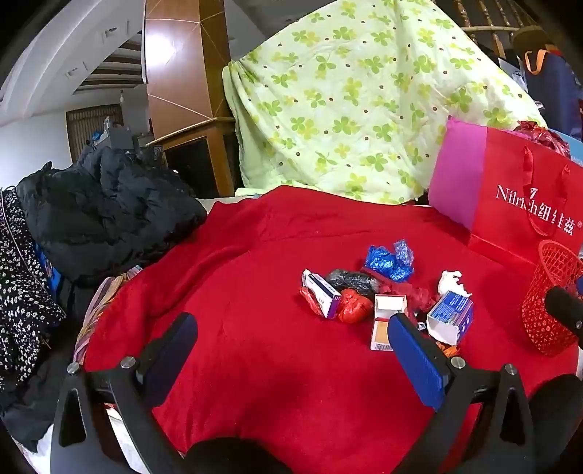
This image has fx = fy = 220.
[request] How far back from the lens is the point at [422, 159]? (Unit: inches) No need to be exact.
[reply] 33
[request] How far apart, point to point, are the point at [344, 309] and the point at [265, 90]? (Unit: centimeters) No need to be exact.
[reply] 107
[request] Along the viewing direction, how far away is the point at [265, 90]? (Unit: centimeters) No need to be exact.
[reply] 90
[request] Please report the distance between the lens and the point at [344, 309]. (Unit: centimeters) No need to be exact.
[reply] 37
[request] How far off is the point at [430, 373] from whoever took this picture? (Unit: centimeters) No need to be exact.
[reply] 6
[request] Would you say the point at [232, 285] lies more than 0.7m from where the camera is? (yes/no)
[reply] no
